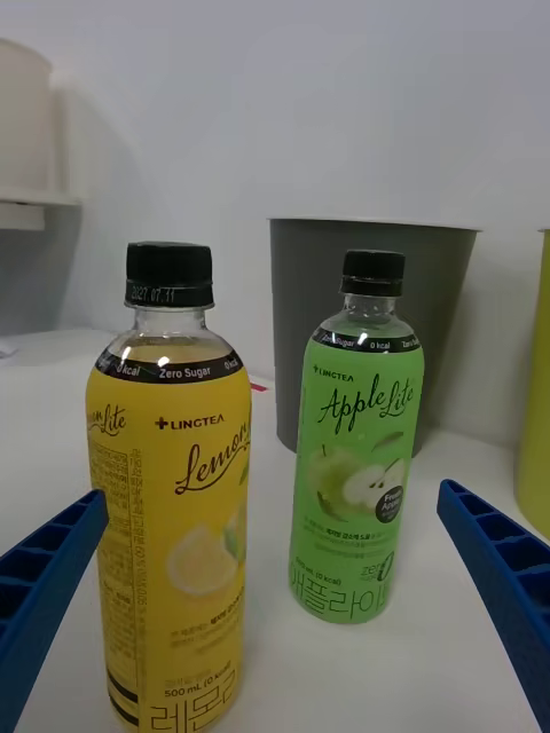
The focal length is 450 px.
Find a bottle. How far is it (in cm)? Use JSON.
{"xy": [361, 385], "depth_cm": 21.3}
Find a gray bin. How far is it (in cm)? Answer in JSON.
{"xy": [306, 266], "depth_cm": 39.0}
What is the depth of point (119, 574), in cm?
16.9
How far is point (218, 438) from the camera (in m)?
0.159
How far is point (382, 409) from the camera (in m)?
0.215
